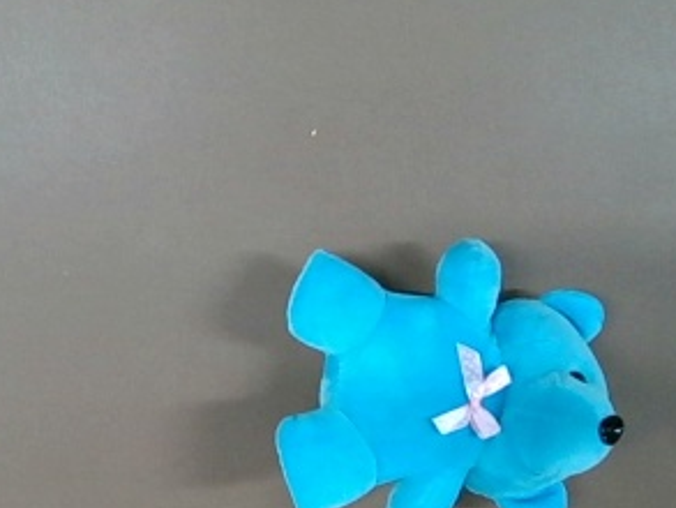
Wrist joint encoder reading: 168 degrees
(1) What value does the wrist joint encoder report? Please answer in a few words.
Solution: 168 degrees
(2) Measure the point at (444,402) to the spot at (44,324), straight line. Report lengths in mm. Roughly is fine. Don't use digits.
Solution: two hundred forty-two millimetres
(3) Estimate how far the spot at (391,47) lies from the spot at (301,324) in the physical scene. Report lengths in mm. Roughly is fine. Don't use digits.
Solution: one hundred sixty-eight millimetres
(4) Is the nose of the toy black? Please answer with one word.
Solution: Yes
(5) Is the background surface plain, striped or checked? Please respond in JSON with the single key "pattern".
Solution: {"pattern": "plain"}
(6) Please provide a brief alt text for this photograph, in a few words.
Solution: Blue teddy bear lying on a grey surface
